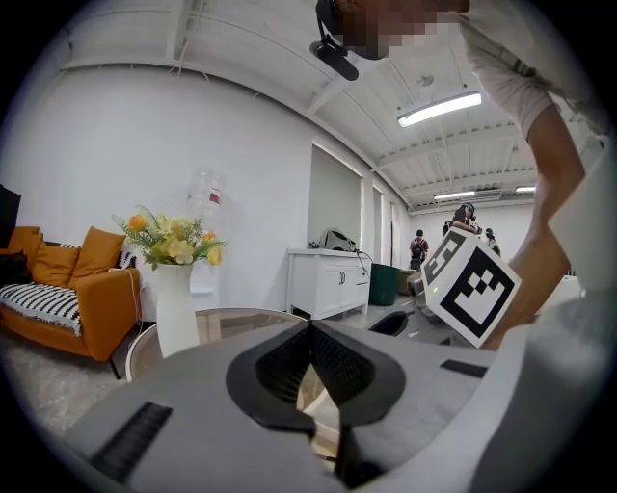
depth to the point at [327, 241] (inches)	66.4
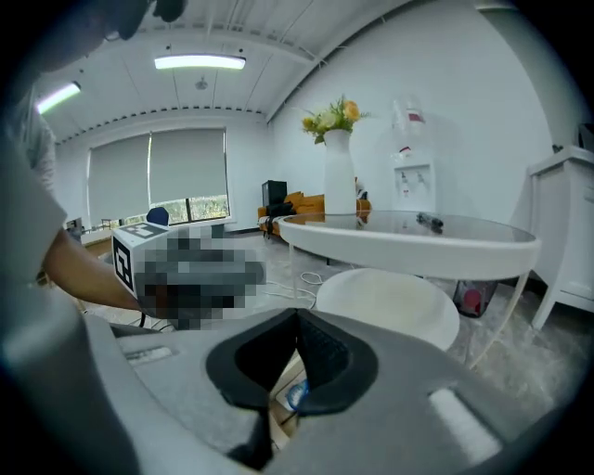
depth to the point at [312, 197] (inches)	75.8
